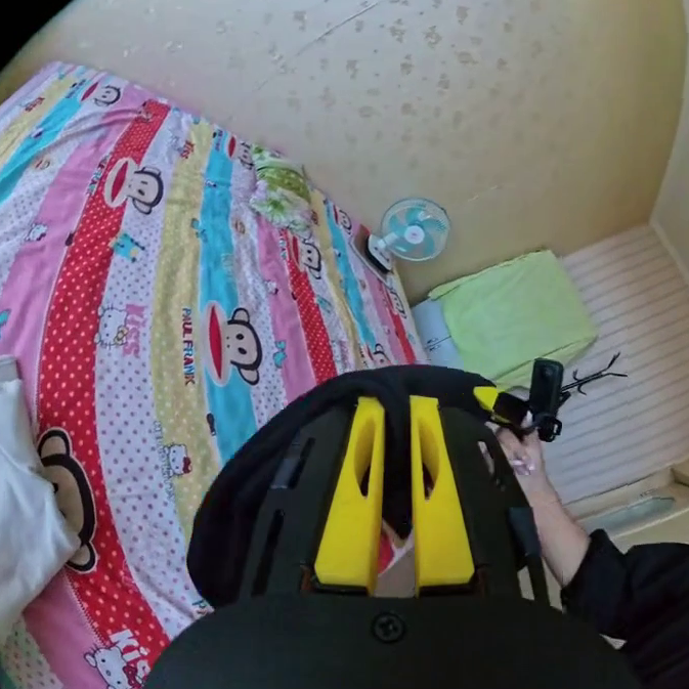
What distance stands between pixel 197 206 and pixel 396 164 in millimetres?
981

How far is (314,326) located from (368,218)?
3.107 ft

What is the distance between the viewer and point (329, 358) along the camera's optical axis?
0.896m

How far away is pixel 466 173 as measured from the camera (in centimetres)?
134.9

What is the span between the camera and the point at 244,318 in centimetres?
71.2

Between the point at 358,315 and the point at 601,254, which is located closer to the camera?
the point at 358,315

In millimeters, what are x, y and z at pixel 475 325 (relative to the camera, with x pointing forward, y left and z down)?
(2060, -981, -176)

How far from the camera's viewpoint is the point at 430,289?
2286 mm

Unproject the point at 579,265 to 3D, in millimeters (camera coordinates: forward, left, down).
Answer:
(1850, -1866, -761)

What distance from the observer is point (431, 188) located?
56.63 inches

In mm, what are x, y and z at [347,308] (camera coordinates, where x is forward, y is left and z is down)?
(1118, -10, -137)

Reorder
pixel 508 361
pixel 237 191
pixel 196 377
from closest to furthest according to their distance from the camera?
pixel 196 377
pixel 237 191
pixel 508 361

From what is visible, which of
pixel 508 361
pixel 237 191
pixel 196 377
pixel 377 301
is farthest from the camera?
pixel 508 361

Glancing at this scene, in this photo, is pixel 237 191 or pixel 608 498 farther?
pixel 608 498

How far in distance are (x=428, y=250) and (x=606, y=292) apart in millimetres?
1672

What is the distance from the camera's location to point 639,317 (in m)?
1.549

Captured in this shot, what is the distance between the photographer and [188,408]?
497mm

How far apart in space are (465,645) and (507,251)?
2.376m

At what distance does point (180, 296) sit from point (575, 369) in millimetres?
2467

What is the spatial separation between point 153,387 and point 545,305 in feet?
7.592

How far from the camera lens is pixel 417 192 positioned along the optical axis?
1.458 m

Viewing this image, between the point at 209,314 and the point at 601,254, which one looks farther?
the point at 601,254

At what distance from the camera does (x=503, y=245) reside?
6.124 ft
